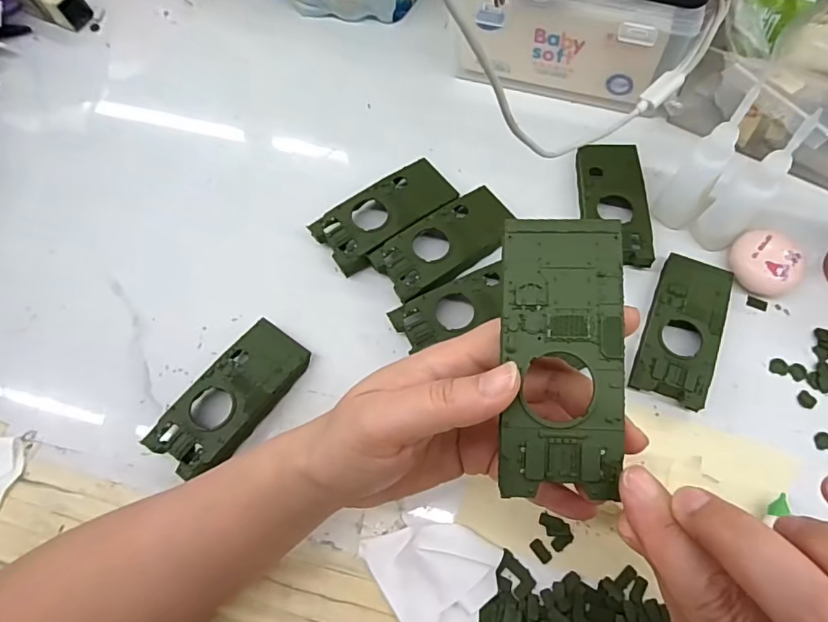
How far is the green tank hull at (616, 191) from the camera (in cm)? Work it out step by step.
Edges: (608, 145), (628, 266)
True size ≈ 9.1 cm
Size in pixels = √((628 − 608)² + (266 − 145)²) = 123 px
Focal length ≈ 500 px
Distance = focal length × true size ÷ size in pixels = 500 × 9.1 ÷ 123 = 37.0 cm
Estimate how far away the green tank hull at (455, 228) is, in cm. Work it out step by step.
Edges: (389, 278), (505, 206)
True size ≈ 9.8 cm
Size in pixels = √((505 − 389)² + (278 − 206)²) = 137 px
Distance = focal length × true size ÷ size in pixels = 500 × 9.8 ÷ 137 = 35.8 cm
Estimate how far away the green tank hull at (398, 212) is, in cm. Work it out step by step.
Edges: (332, 256), (440, 174)
True size ≈ 10.1 cm
Size in pixels = √((440 − 332)² + (256 − 174)²) = 136 px
Distance = focal length × true size ÷ size in pixels = 500 × 10.1 ÷ 136 = 37.1 cm
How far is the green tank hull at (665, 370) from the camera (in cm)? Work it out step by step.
Edges: (706, 264), (665, 397)
True size ≈ 9.4 cm
Size in pixels = √((706 − 665)² + (397 − 264)²) = 139 px
Distance = focal length × true size ÷ size in pixels = 500 × 9.4 ÷ 139 = 33.8 cm
